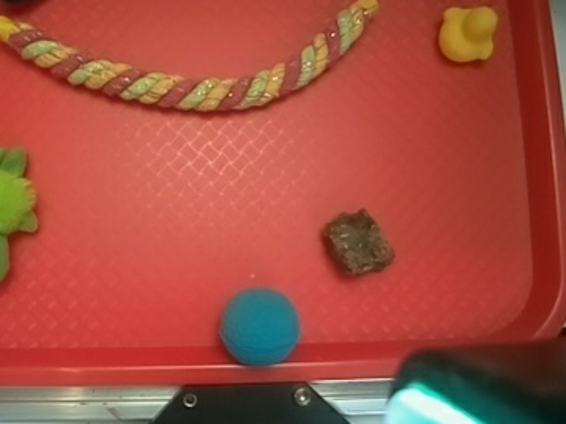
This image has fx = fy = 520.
Input: How far does the rock at (360, 245) lie from the point of view of this shot (millimetres)? Leave out the unit.
Output: 294
Input: What's the distance to the ball at (259, 328) from the camera position (millimetres)? Leave out the unit.
Output: 267
Input: If I drew a straight line from the spot at (317, 85) to the rock at (360, 245), how long would it be (millimetres)? Leave out the unit.
Output: 97
Input: Which one is deeper in the image, the spot at (21, 404) or the spot at (502, 278)?
Output: spot at (502, 278)
